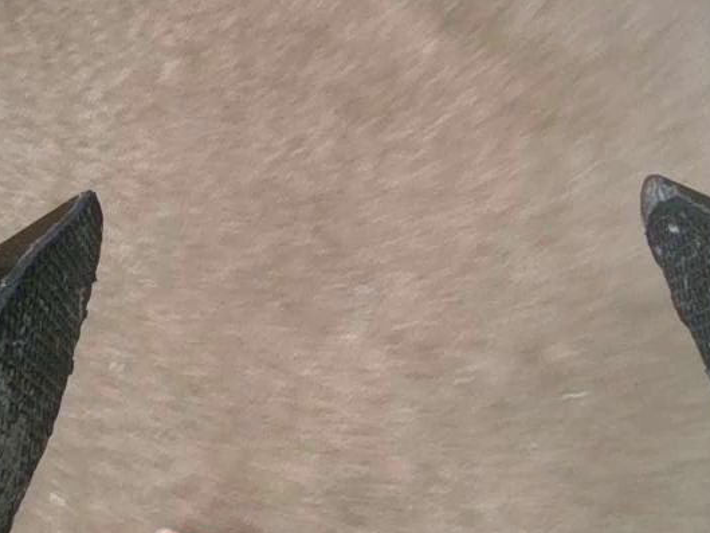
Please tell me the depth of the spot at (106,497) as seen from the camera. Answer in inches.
15.0
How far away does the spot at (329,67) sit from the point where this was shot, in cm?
52.2
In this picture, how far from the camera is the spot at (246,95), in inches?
19.6
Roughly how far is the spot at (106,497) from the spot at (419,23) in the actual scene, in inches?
14.6
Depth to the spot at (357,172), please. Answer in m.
0.493
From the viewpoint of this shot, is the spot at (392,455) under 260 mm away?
no
